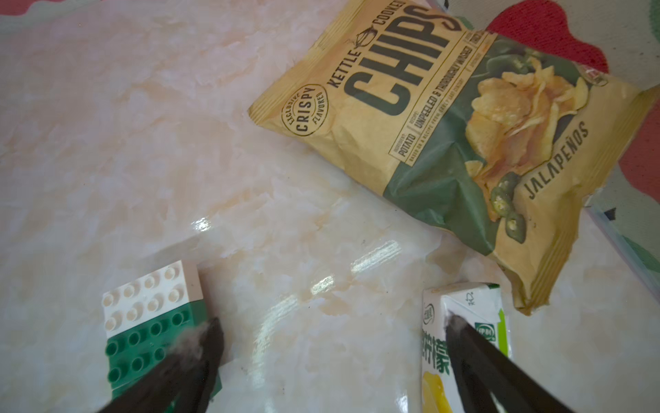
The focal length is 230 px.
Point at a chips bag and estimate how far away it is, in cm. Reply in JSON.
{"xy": [446, 125], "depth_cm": 16.5}
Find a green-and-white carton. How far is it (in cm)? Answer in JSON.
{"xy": [436, 348], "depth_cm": 16.2}
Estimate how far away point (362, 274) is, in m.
0.214
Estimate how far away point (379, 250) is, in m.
0.219
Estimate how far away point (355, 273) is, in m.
0.214
